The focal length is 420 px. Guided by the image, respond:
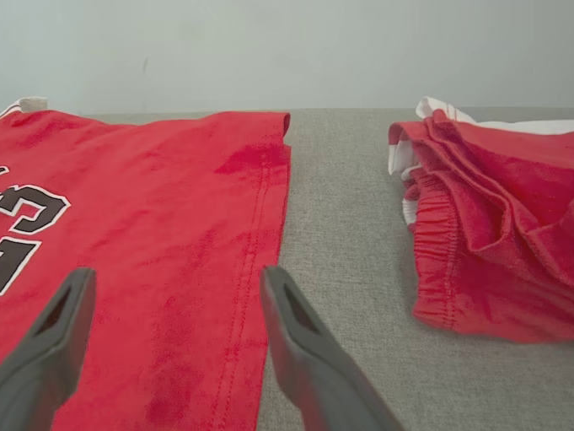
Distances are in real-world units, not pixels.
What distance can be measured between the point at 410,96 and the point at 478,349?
44.7cm

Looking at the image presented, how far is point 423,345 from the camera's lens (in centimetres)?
19.4

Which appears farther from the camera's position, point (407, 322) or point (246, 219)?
point (246, 219)

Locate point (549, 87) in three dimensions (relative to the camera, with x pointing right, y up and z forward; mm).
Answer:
(309, 153, 577)

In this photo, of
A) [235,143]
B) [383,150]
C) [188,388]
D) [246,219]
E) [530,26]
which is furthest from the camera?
[530,26]

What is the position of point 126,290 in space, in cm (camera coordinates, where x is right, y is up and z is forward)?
(-7.9, -3.7, 19.5)

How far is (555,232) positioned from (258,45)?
17.71 inches

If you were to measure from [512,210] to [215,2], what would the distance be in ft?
1.49

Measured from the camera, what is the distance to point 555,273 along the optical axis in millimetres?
171

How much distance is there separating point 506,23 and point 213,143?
411 mm

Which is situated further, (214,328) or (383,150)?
(383,150)

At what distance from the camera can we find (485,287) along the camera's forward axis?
19.5cm

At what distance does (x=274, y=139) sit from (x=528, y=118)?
257 millimetres

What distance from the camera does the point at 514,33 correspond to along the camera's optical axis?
54.1 centimetres

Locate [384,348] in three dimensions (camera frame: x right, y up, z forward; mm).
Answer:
(41, -58, 190)

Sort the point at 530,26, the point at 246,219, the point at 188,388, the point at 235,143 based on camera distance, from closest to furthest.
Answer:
the point at 188,388
the point at 246,219
the point at 235,143
the point at 530,26

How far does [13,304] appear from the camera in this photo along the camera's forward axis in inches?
7.39

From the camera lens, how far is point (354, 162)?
0.31 meters

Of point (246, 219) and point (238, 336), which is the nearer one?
point (238, 336)

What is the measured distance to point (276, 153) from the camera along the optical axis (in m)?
0.28

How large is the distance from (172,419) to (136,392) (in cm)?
1.9

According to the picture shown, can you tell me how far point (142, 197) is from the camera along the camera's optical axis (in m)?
0.25

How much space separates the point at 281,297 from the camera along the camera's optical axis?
9.5 cm
